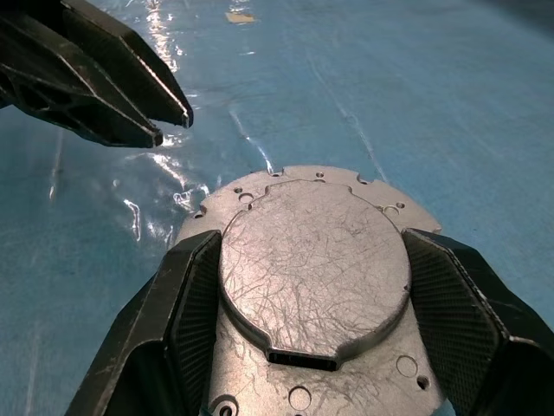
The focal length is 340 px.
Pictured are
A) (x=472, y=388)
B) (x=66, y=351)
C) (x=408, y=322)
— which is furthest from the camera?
(x=66, y=351)

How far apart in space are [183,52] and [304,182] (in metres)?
0.198

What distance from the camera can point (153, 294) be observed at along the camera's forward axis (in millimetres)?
69

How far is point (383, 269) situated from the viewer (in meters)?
0.091

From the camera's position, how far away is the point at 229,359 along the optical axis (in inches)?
3.12

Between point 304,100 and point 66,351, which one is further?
point 304,100

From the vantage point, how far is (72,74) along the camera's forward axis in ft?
0.303

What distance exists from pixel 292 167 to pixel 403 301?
0.198ft

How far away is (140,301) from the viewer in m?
0.068

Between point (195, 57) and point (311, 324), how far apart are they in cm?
23.4

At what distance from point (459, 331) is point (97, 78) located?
109 millimetres

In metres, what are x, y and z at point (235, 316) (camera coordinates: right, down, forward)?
(-0.009, 0.026, 0.084)

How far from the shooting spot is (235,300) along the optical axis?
0.278 ft

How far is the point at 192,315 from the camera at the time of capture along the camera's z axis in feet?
0.234

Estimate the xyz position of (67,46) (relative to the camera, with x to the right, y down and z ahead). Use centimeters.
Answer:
(-5.8, -4.6, 9.5)

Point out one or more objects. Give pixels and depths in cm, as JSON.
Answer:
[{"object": "lid", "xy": [312, 263], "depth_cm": 9.2}]

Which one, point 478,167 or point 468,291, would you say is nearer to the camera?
point 468,291

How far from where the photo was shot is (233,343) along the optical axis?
0.082 metres
